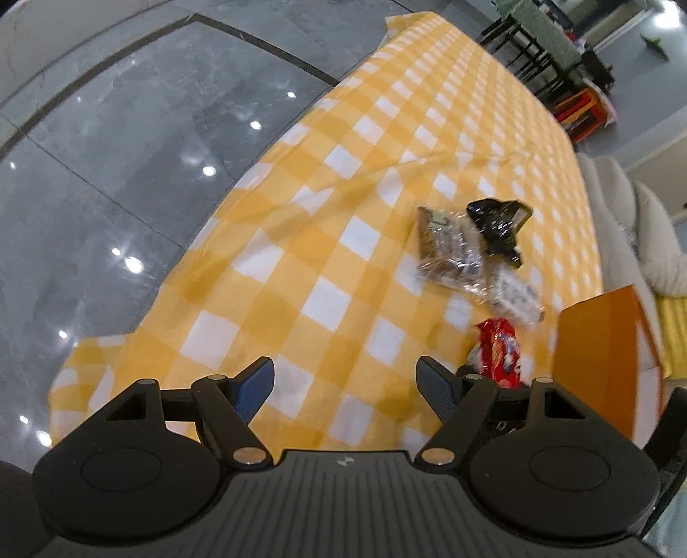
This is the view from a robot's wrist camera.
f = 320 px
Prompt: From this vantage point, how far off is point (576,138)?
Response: About 2038 mm

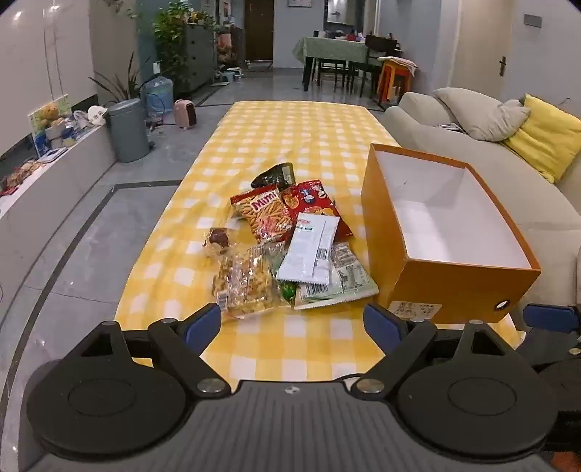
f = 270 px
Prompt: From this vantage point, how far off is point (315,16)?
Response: About 3689 mm

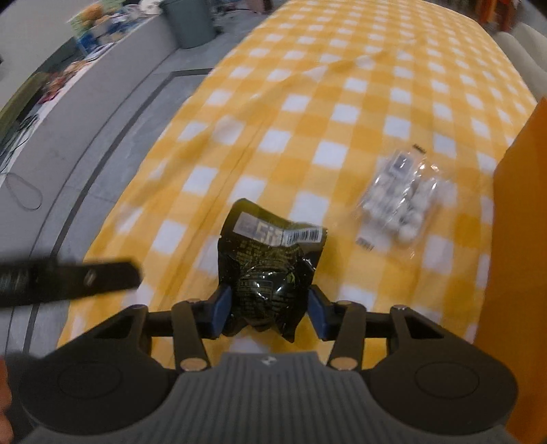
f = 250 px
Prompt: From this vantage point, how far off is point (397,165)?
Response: About 189 mm

